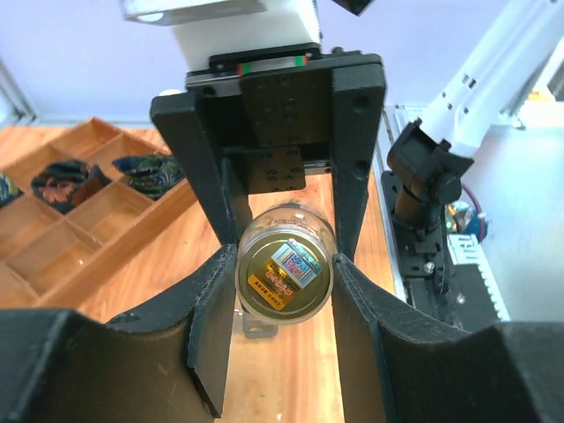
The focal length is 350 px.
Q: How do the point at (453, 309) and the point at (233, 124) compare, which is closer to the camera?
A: Looks like the point at (233, 124).
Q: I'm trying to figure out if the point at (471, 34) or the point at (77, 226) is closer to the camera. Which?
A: The point at (77, 226) is nearer the lens.
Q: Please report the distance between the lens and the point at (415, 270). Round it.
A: The camera is 44 cm from the point at (415, 270).
